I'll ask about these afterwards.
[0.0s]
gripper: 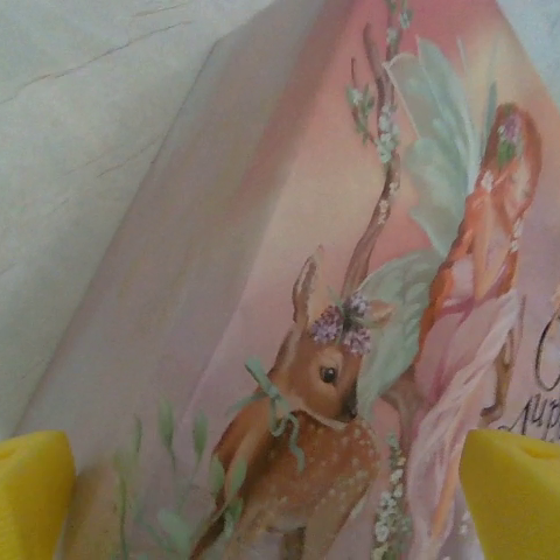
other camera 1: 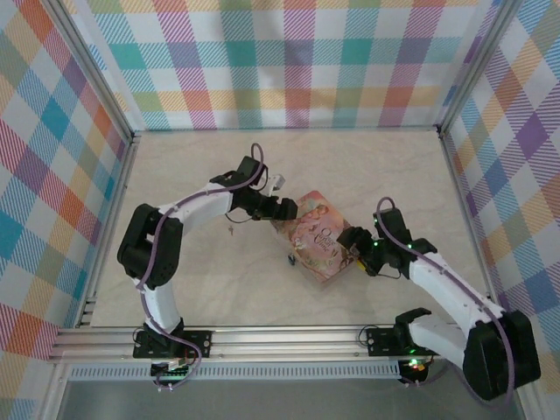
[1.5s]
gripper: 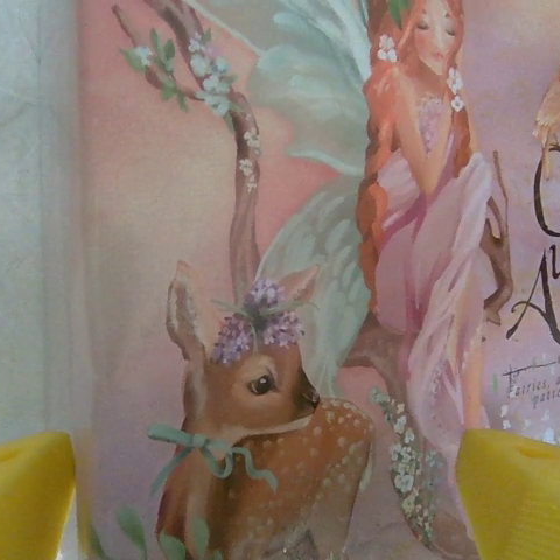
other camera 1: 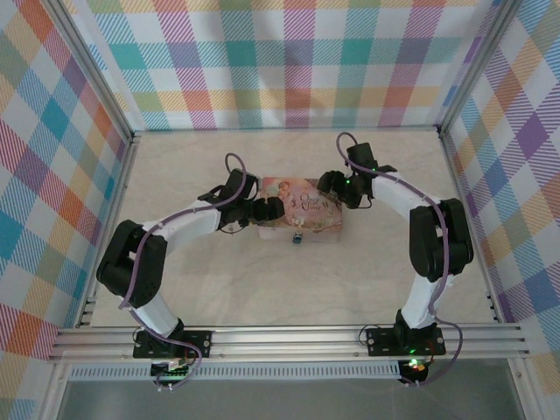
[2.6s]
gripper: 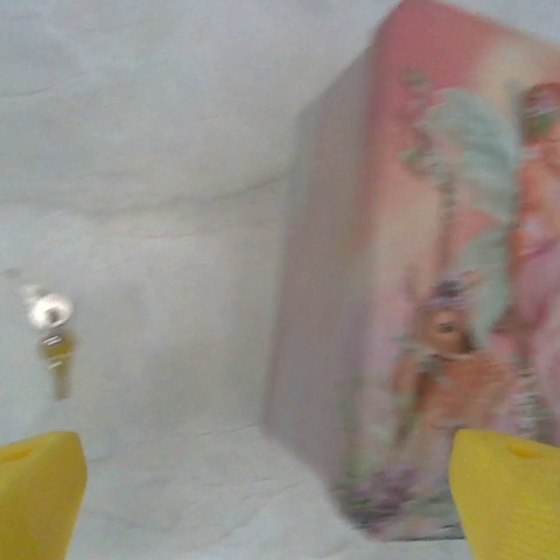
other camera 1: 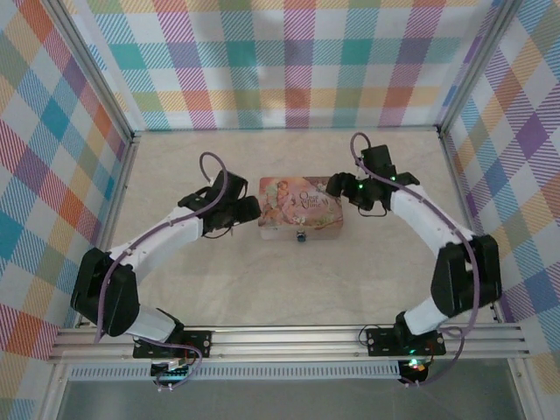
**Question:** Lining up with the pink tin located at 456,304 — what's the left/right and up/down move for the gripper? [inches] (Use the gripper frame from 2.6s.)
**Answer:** You'd go 2.5 in to the right and 0.0 in up.

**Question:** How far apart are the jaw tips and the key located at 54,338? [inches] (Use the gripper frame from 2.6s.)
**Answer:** About 5.2 in from the key located at 54,338.

